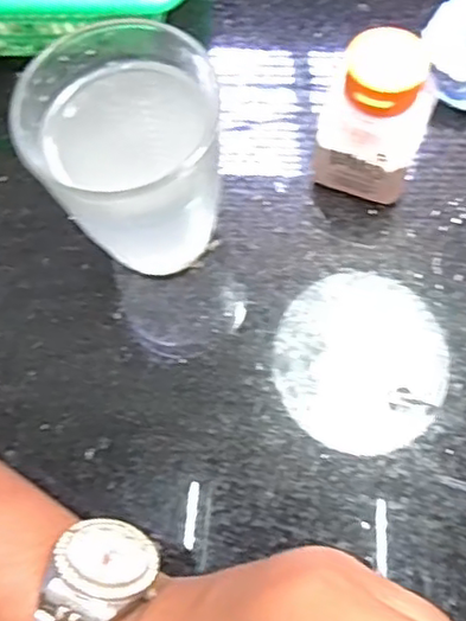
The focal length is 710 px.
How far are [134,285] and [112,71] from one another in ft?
0.295

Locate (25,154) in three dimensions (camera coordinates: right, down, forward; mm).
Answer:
(-64, -49, 217)

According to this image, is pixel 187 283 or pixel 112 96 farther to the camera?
pixel 187 283

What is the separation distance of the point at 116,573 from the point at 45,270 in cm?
14.1

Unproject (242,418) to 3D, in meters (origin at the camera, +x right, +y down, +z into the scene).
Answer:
(0.004, 0.042, 0.280)

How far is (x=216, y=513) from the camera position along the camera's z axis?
0.888 ft

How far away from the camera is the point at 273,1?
34.4 cm

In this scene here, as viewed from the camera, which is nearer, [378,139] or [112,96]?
[112,96]

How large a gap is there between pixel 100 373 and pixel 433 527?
0.462ft

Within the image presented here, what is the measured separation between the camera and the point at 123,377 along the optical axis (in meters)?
0.289

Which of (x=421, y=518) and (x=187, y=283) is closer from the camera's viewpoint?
(x=421, y=518)

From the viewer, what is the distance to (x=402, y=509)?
0.267m

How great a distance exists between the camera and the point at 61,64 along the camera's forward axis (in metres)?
0.235

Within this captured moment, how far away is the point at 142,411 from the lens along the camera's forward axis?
0.285 m

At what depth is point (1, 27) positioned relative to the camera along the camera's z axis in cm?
31.0

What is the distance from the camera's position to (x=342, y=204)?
307 millimetres

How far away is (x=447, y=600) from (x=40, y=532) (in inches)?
5.65

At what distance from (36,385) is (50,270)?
0.050 meters

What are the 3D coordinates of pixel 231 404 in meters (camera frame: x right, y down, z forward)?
(0.000, 0.036, 0.282)

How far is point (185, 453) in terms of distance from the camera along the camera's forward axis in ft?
0.910

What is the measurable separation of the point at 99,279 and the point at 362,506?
5.53 inches
